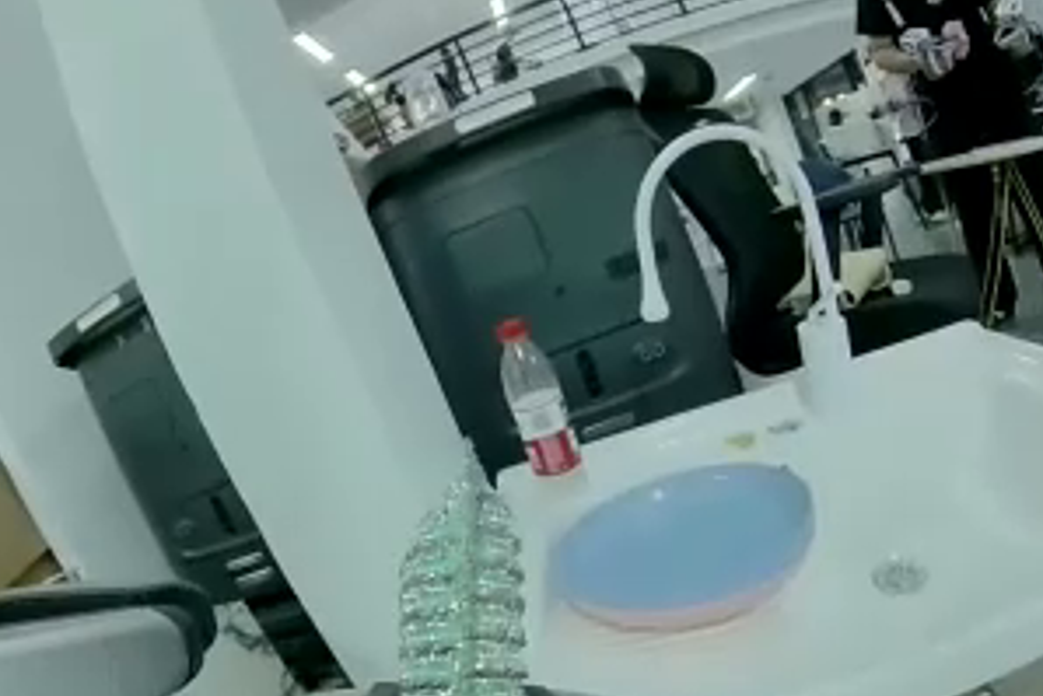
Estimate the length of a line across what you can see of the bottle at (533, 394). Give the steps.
Physical span ≈ 19.6 cm
Endpoints: (507, 319), (562, 474)
Span in pixels = √((562 - 507)² + (474 - 319)²) = 164 px
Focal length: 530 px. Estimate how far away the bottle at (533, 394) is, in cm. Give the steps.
Depth = focal length · physical span / span in pixels = 530 · 19.6 / 164 = 63.3 cm
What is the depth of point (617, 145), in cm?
82.4
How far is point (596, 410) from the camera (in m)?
0.93
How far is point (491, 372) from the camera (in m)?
0.94
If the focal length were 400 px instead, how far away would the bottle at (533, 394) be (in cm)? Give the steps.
Depth = focal length · physical span / span in pixels = 400 · 19.6 / 164 = 47.8 cm
